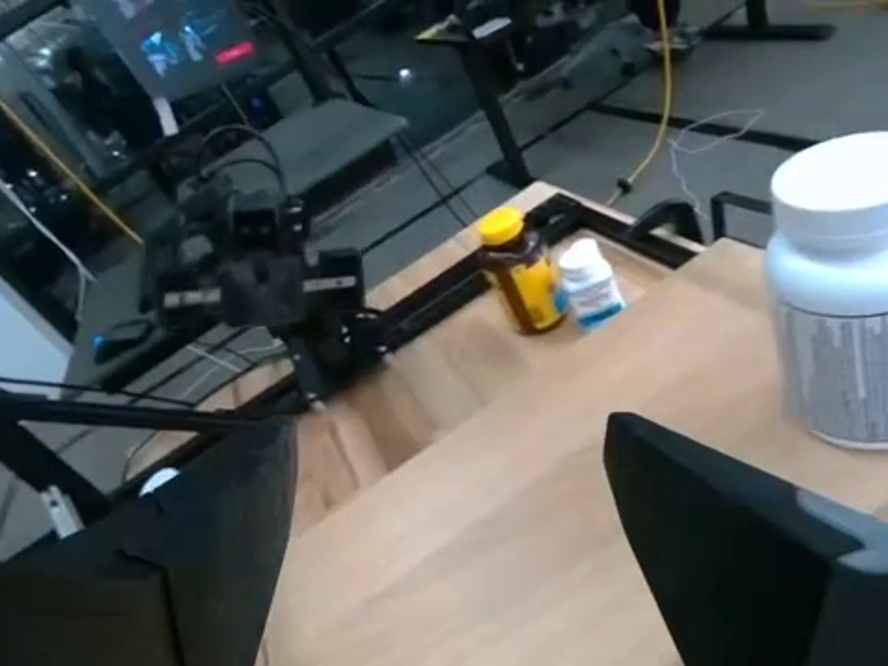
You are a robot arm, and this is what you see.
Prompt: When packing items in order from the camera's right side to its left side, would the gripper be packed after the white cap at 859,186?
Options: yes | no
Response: yes

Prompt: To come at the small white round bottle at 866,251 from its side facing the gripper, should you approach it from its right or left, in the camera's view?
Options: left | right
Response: left

